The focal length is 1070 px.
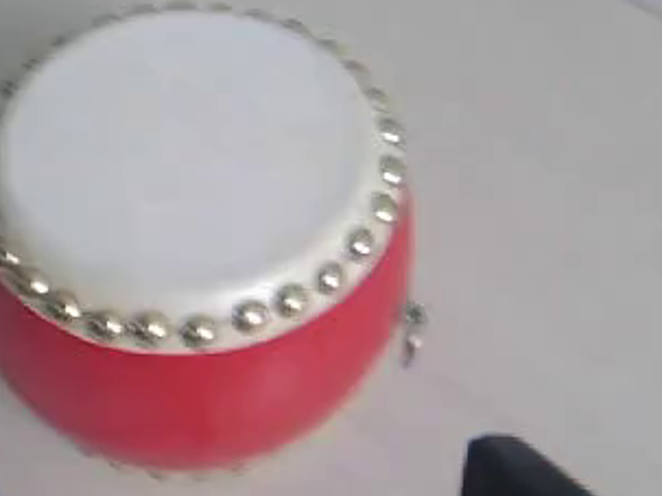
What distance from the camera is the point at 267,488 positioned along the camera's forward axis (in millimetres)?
347

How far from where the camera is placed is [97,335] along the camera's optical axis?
263mm

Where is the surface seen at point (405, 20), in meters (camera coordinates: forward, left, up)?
(0.476, -0.032, 0.099)

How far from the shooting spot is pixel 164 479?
34.4 cm

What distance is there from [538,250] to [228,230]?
0.570ft

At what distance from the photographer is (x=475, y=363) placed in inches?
15.00

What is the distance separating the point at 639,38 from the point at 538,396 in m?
0.185

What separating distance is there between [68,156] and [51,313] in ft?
0.144

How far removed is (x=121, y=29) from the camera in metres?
0.308

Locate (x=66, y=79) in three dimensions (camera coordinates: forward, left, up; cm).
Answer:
(29.5, 7.4, 4.7)

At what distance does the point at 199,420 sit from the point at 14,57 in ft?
0.727

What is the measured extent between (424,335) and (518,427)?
44 mm

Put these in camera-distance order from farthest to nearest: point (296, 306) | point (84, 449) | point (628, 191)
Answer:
point (628, 191) > point (84, 449) > point (296, 306)

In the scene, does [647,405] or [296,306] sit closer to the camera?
[296,306]

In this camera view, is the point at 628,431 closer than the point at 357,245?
No

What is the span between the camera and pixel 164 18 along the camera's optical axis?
312 millimetres

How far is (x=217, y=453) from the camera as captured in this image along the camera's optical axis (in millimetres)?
308

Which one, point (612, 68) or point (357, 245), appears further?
point (612, 68)

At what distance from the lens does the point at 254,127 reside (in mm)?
289

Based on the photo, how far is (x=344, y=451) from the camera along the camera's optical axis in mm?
357

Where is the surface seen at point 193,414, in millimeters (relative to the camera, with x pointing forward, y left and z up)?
(286, 37, -44)

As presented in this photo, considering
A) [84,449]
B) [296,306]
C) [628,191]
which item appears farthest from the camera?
[628,191]

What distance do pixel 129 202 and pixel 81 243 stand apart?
1.7 centimetres
